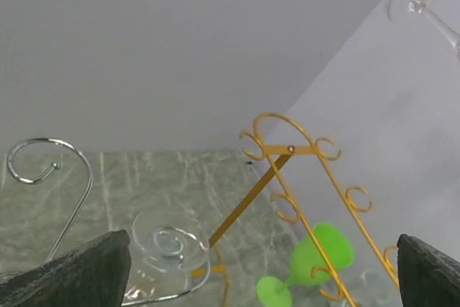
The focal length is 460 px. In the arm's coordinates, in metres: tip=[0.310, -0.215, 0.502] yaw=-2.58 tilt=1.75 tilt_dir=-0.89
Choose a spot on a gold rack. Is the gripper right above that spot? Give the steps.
Gold rack: at (273, 154)
Going straight down, the gripper lands: below the picture
Gap right in the picture ≈ 0.093 m
Gap up in the picture ≈ 0.298 m
Picture right, in the arm's axes = (cos(yaw), sin(yaw)) = (cos(-2.58), sin(-2.58)) = (-0.846, -0.533)
Picture up, in the arm's axes = (-sin(yaw), cos(yaw)) = (0.533, -0.846)
Move = gap right * picture right + gap up * picture up = 0.093 * (-0.846, -0.533) + 0.298 * (0.533, -0.846) = (0.080, -0.302) m
Goal = tip + move = (0.310, -0.215) + (0.080, -0.302) = (0.390, -0.517) m
Length of the move = sqrt(0.080^2 + (-0.302)^2) = 0.312 m
Lined up (within 0.02 m)? 0.312 >= 0.02, so no
